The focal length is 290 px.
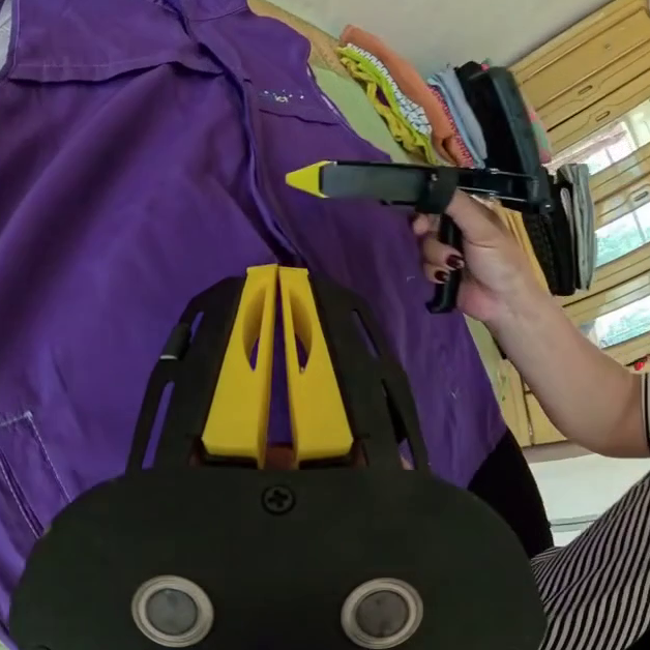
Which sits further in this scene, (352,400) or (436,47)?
(436,47)

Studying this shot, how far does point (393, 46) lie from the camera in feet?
1.946

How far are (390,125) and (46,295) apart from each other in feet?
2.094

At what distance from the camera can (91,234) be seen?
131mm

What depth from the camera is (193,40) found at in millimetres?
188

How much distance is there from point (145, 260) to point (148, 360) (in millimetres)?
62

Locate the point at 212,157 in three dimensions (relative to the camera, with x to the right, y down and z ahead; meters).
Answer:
(-0.087, -0.131, 0.191)

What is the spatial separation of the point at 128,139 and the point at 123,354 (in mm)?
156

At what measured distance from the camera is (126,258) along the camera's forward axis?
5.67 inches

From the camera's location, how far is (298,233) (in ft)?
0.781

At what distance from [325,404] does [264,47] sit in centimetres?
46.9

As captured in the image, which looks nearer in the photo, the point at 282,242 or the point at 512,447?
the point at 282,242

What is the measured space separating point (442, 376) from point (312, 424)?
32.8 centimetres

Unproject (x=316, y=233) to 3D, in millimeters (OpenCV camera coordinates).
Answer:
(-7, -82, 253)

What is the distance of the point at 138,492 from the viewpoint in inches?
1.84

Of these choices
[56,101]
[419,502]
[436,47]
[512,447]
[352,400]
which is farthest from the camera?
[436,47]

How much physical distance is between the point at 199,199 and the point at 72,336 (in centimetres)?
12.5

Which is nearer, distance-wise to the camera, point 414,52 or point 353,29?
point 353,29

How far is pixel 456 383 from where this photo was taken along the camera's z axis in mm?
382

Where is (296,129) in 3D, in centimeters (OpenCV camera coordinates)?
(-2.6, -22.3, 28.3)

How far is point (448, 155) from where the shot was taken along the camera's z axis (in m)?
0.606

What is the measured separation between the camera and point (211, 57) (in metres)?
0.195

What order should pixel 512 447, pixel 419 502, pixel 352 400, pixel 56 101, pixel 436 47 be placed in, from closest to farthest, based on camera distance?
pixel 419 502 → pixel 352 400 → pixel 56 101 → pixel 512 447 → pixel 436 47
